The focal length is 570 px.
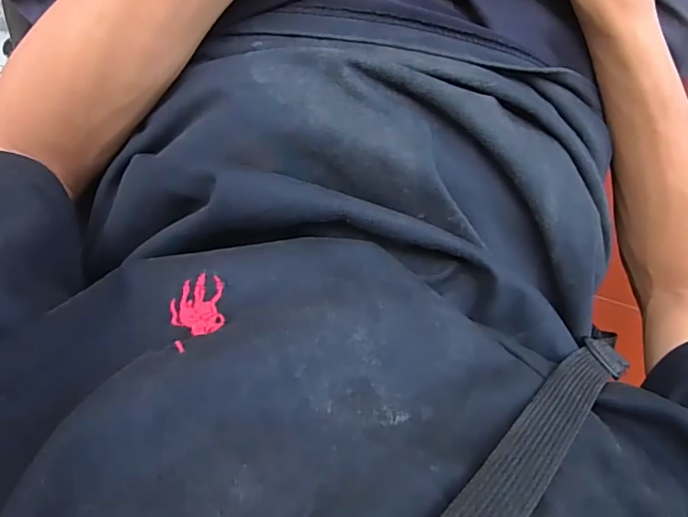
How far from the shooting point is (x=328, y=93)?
23.9 centimetres

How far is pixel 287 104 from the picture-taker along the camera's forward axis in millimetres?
232

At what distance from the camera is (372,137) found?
0.233 m

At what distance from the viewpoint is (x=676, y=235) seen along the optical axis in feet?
1.016

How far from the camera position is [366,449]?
0.560 ft

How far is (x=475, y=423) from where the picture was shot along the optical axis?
19.5 centimetres
